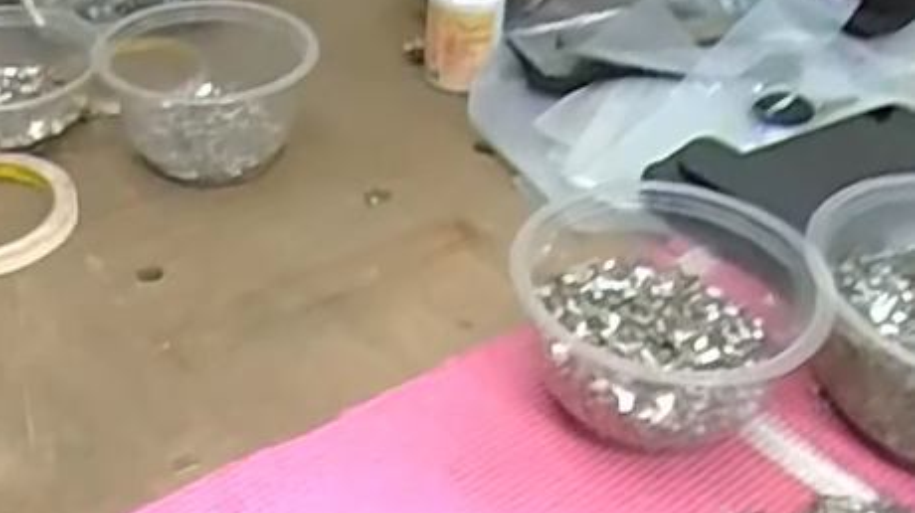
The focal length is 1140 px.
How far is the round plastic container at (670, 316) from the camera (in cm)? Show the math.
Edge pixels: (520, 306), (833, 308)
True size ~ 12.4 cm
Apparent size = sqrt((833 - 520)**2 + (308 - 306)**2) = 313 px
Distance from the camera = focal length * true size / apparent size = 1140 * 12.4 / 313 = 45.2 cm
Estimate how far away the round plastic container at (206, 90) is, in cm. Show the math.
Edge pixels: (94, 62), (318, 62)
True size ~ 12.5 cm
Apparent size = 318 - 94 = 224 px
Distance from the camera = focal length * true size / apparent size = 1140 * 12.5 / 224 = 63.6 cm
